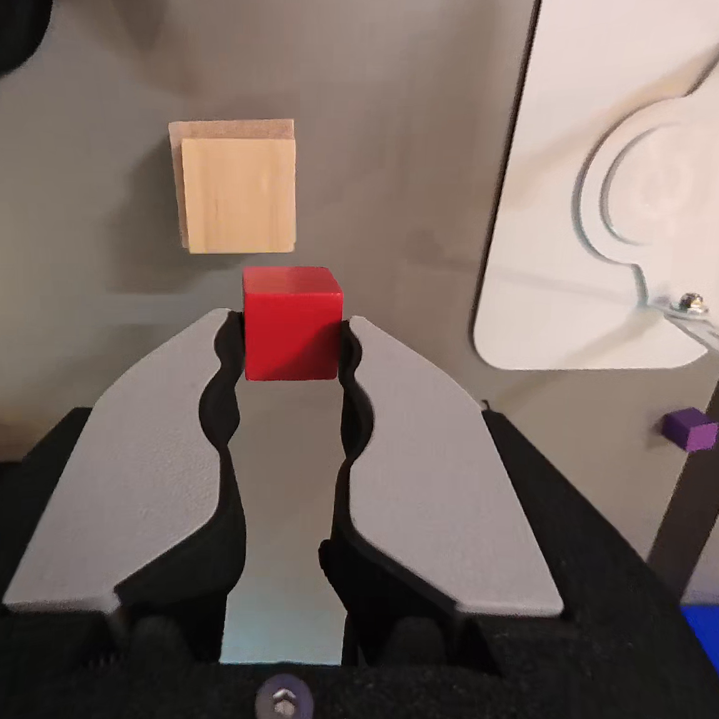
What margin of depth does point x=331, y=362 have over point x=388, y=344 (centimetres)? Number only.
2.1
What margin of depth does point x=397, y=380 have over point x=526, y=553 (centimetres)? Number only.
3.1
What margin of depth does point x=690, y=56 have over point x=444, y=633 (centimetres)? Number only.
21.3
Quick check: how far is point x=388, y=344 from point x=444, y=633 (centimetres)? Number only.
6.2
